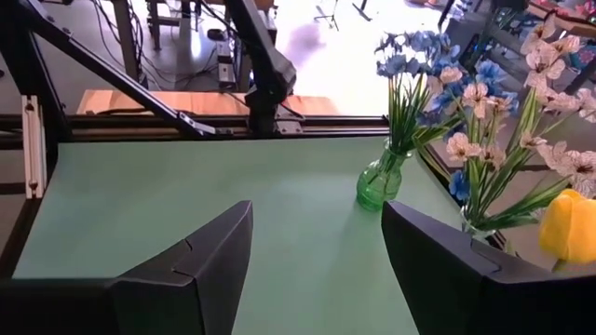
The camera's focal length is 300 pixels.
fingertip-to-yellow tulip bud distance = 7.0in
